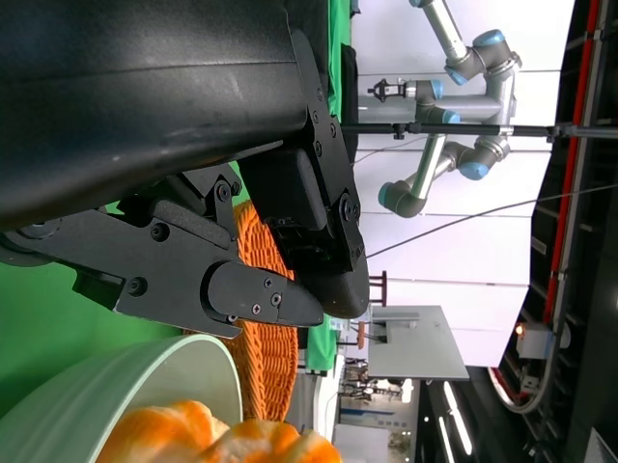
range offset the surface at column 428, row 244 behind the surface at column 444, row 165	0.45 metres
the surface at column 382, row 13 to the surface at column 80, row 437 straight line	2.20 metres
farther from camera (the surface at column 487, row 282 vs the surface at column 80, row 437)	the surface at column 487, row 282
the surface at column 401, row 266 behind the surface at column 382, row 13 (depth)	0.34 metres
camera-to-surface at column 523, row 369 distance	4.81 metres
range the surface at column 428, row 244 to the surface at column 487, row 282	0.43 metres
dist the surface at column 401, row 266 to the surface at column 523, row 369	3.69 metres
